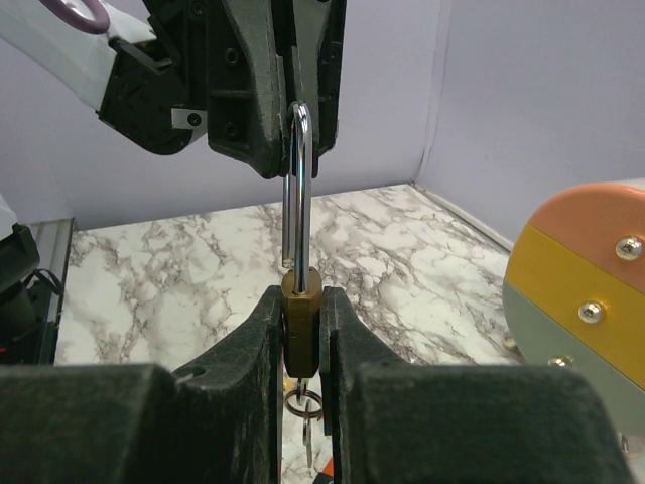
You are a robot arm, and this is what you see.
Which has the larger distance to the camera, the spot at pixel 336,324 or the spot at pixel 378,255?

The spot at pixel 378,255.

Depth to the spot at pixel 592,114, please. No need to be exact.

About 57 centimetres.

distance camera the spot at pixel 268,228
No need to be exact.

About 74 centimetres.

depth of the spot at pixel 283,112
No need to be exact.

About 12 centimetres.

